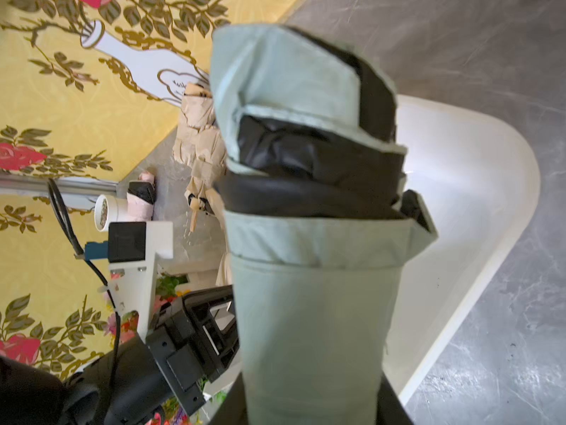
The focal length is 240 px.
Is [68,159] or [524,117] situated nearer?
[524,117]

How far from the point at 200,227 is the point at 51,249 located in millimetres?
515

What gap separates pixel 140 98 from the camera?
57.6 centimetres

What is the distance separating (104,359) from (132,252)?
0.079 metres

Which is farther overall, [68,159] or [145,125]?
[68,159]

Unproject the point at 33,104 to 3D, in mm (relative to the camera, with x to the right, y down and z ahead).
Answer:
(-501, -203, 540)

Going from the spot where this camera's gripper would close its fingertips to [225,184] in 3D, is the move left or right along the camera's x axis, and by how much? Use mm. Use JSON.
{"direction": "left", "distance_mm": 25}

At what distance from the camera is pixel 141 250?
21.8cm

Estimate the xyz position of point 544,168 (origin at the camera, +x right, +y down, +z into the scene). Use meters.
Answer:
(0.267, -0.042, 0.216)

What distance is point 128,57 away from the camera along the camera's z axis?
490 millimetres

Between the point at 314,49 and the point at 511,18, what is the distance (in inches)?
13.70

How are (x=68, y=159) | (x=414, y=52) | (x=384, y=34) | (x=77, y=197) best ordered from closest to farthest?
1. (x=414, y=52)
2. (x=384, y=34)
3. (x=68, y=159)
4. (x=77, y=197)

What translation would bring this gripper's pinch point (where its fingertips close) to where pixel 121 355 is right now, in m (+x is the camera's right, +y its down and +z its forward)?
(-0.138, 0.054, 0.108)

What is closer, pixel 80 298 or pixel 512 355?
pixel 512 355

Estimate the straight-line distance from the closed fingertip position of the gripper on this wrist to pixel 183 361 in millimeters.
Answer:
135

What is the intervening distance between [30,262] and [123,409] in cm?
78.5

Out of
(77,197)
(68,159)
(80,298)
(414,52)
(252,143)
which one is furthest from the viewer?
(77,197)

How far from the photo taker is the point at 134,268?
8.55 inches

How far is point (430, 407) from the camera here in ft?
0.887

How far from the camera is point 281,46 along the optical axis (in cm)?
5.6

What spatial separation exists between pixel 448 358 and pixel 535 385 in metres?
0.076

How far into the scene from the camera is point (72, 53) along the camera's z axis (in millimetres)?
465

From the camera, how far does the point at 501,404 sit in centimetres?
23.0

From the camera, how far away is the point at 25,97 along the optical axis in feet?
1.712

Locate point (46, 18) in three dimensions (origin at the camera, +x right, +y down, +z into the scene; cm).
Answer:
(-36.4, -27.9, 41.3)

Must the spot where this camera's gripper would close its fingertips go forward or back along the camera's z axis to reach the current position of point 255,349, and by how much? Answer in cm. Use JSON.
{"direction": "back", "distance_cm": 3.3}

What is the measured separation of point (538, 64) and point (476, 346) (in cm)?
29.0
